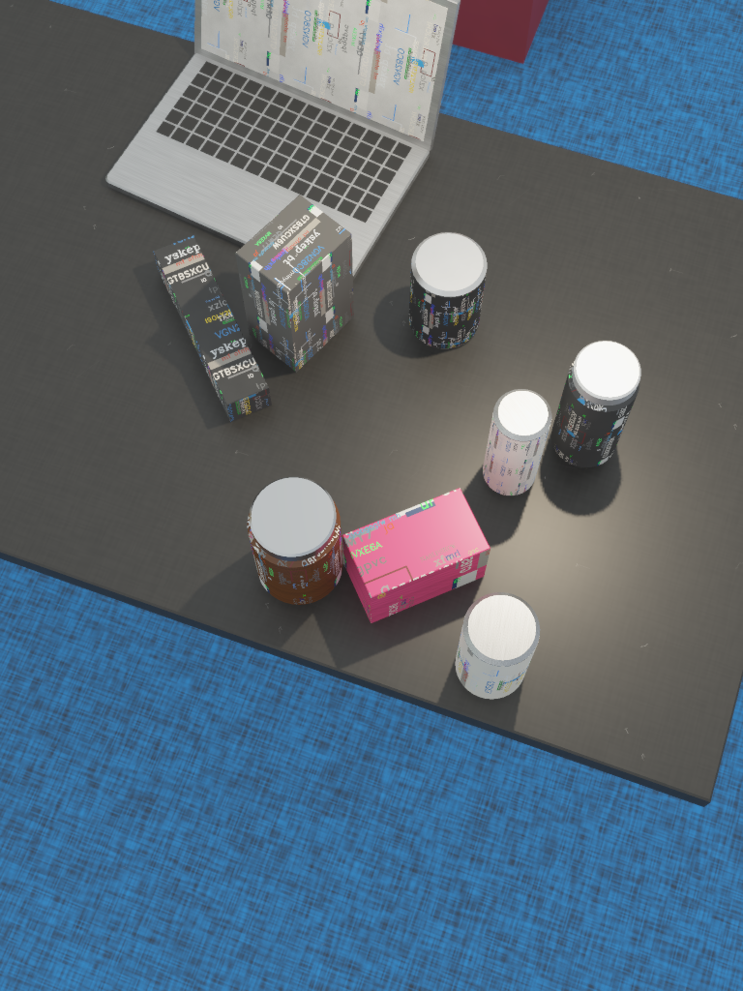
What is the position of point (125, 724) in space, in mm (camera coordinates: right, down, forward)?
(-390, 362, 2057)

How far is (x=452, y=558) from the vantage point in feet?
3.871

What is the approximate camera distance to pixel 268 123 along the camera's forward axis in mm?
1451

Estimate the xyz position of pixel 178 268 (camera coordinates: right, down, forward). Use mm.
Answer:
(-200, -235, 1346)

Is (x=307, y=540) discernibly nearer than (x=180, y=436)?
Yes

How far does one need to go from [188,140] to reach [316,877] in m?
1.110

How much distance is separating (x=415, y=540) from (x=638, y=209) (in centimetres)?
49.3

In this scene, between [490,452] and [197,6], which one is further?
[197,6]

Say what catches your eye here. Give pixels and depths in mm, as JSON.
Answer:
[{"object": "box", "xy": [213, 329], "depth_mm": 1318}]

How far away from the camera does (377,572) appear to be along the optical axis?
3.855 ft

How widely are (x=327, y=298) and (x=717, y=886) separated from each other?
1.180 metres

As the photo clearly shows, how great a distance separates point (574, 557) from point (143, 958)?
105.2 cm

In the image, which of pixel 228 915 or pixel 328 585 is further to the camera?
pixel 228 915

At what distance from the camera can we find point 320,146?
1.438 metres

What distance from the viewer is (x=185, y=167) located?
142.9cm

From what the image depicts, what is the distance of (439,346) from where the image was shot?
4.415ft

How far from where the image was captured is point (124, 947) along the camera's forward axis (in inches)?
75.86

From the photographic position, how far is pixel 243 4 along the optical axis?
1.411 m
